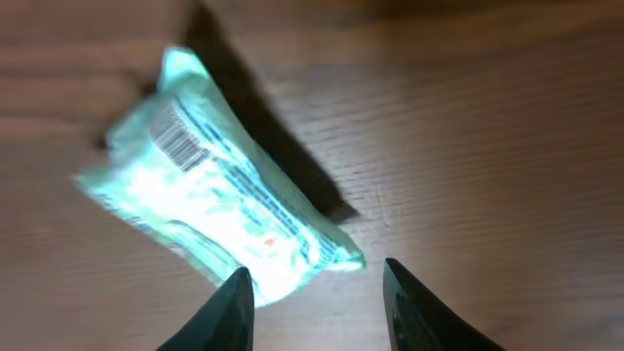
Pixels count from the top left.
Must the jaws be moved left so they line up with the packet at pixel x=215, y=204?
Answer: yes
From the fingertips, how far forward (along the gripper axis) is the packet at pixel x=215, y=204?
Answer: Approx. 4.2 cm.
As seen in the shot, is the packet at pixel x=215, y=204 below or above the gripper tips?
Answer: Above.
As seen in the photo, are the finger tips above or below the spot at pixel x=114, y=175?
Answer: Below.
